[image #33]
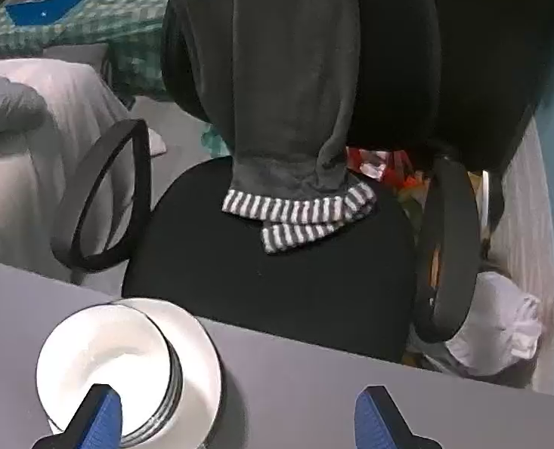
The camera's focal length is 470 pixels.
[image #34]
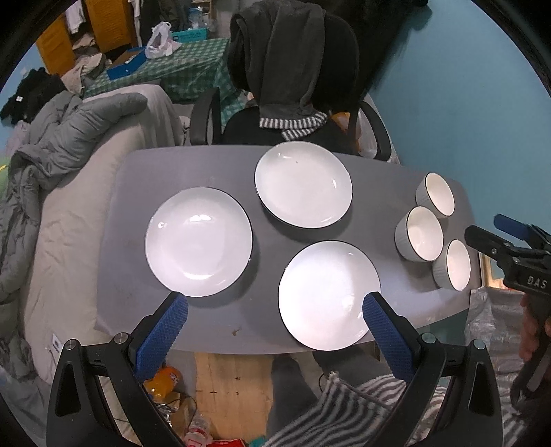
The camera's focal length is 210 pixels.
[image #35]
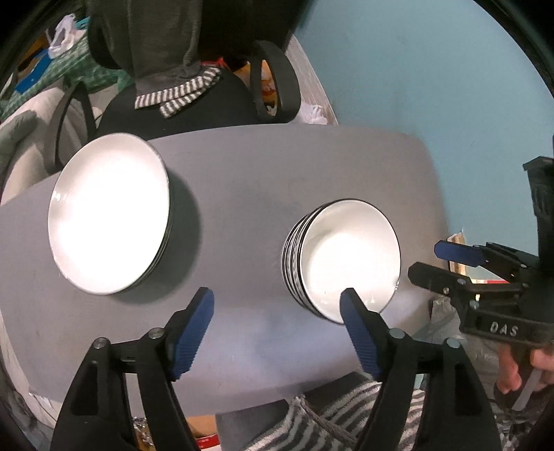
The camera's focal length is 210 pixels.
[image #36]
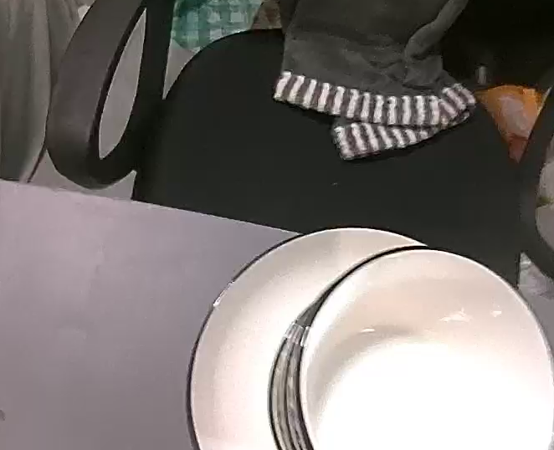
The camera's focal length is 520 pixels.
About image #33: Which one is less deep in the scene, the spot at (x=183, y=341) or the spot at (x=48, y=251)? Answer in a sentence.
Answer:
Comparing how far the spot at (x=183, y=341) and the spot at (x=48, y=251) are from the camera, the nearer is the spot at (x=183, y=341).
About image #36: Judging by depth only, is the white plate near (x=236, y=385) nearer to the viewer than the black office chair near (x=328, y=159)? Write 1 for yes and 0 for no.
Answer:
1
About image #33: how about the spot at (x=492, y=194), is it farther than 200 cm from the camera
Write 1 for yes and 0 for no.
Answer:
0
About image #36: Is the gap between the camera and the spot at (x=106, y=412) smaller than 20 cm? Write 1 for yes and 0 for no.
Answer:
0
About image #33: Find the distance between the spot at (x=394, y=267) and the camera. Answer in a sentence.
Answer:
The distance between the lens and the spot at (x=394, y=267) is 73.2 cm.
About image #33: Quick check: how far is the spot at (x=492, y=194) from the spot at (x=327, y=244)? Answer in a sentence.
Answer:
The distance from the spot at (x=492, y=194) to the spot at (x=327, y=244) is 65.2 cm.
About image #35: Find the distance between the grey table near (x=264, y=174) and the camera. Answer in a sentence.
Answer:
From the look of it, the grey table near (x=264, y=174) is 26.3 cm from the camera.
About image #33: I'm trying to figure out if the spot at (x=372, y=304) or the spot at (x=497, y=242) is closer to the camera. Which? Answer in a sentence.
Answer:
Between the spot at (x=372, y=304) and the spot at (x=497, y=242), the lens is nearest to the spot at (x=372, y=304).
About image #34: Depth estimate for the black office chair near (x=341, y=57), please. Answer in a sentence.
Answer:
The black office chair near (x=341, y=57) appears at a camera distance of 51.7 cm.
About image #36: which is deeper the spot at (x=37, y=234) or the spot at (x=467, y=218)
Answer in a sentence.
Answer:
In terms of distance to the camera, between the spot at (x=37, y=234) and the spot at (x=467, y=218) the larger belongs to the spot at (x=467, y=218).
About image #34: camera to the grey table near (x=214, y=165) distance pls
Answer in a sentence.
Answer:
The grey table near (x=214, y=165) lies at roughly 38.5 cm from the camera.
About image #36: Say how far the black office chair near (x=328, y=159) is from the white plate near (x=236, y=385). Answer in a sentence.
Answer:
The vector from the black office chair near (x=328, y=159) to the white plate near (x=236, y=385) has a length of 40.5 cm.
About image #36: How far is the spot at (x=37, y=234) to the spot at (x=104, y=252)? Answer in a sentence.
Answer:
A straight line from the spot at (x=37, y=234) to the spot at (x=104, y=252) would be 4.7 cm long.
